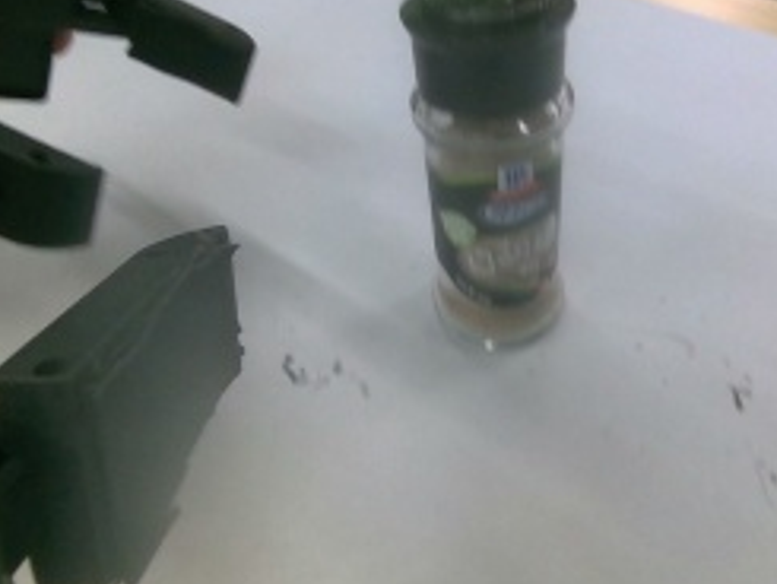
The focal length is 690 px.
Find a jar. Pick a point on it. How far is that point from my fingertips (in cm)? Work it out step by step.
Where the fingertips would meet: pixel (513, 255), depth ~ 11.2 cm
Jar: pixel (489, 17), depth ~ 15.3 cm
Ahead = object depth - fingertip depth = 15.3 - 11.2 = 4.1 cm
Right of the fingertips ~ -0.2 cm
Down from the fingertips ~ -5.0 cm
Distance = sqrt(ahead**2 + right**2 + down**2) = sqrt(4.1**2 + (-0.2)**2 + (-5.0)**2) = 6.5 cm
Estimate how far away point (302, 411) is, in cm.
19.8
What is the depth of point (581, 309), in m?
0.22
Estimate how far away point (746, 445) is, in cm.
18.4
